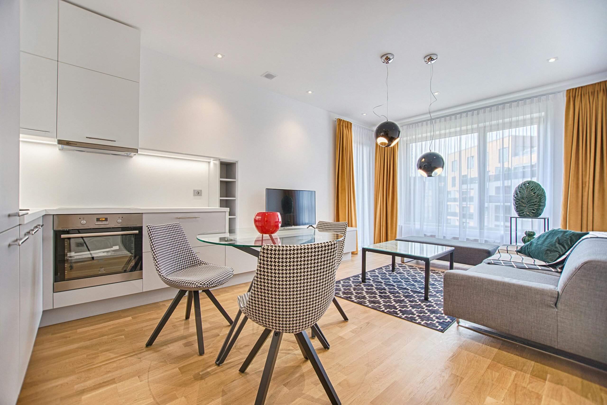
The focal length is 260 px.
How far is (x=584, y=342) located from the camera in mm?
1591

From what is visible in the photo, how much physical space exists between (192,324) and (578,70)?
5510 millimetres

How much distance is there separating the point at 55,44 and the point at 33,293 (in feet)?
6.80

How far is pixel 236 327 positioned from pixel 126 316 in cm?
119

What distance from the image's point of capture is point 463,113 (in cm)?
492

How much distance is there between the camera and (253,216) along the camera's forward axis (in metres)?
4.04

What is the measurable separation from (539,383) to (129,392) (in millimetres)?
2337

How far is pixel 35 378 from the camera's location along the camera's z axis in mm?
1562

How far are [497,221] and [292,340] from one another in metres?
4.19

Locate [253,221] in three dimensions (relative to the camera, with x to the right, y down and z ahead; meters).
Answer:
(-0.75, 0.29, 3.93)

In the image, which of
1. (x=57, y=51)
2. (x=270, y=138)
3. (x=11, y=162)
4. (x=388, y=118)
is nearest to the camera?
(x=11, y=162)

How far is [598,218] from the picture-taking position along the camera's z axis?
11.4ft

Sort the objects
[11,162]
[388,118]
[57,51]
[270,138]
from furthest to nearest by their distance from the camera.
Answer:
1. [388,118]
2. [270,138]
3. [57,51]
4. [11,162]

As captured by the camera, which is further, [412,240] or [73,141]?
[412,240]

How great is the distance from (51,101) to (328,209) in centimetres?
409

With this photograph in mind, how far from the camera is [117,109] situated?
2.60 metres

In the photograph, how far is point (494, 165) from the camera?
177 inches

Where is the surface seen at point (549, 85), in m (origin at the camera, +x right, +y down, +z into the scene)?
(3.65, -1.74, 3.93)

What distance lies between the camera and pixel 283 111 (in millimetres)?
4363

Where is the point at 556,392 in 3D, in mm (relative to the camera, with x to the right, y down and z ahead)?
(1399, 1053, 1463)

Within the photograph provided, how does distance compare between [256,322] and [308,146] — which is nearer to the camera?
[256,322]

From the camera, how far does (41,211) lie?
74.7 inches

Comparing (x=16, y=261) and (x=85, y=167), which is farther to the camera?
(x=85, y=167)
